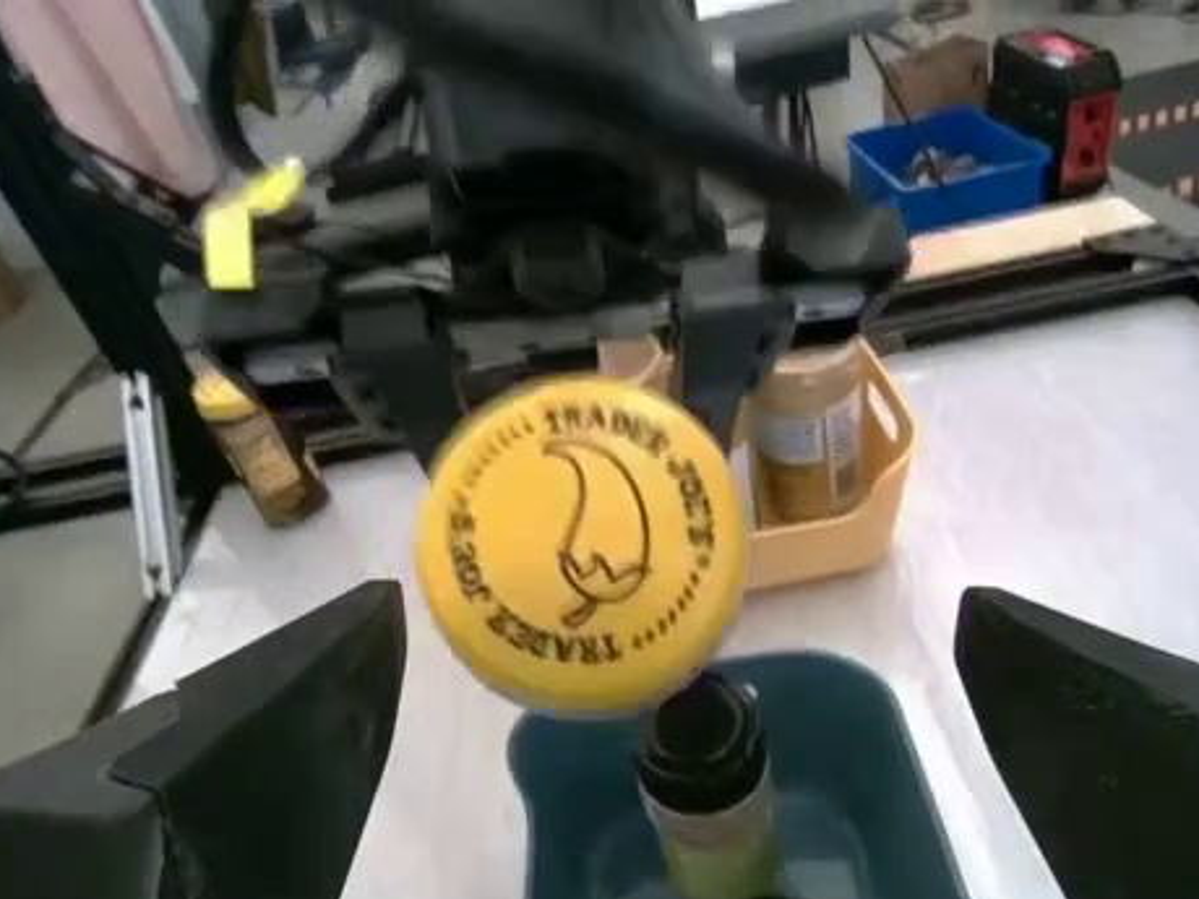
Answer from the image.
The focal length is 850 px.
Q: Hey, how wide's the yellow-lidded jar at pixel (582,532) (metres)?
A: 0.05
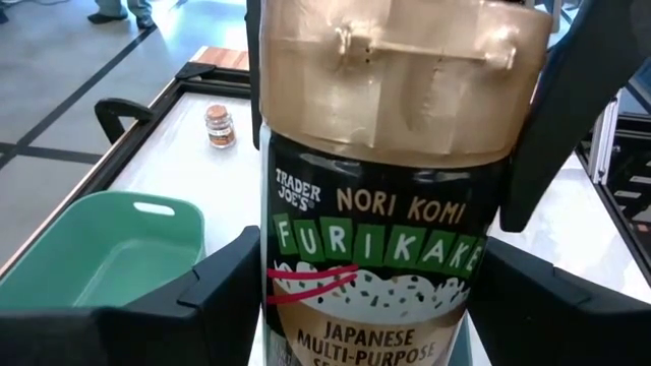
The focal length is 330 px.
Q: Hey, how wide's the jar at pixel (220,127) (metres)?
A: 0.04
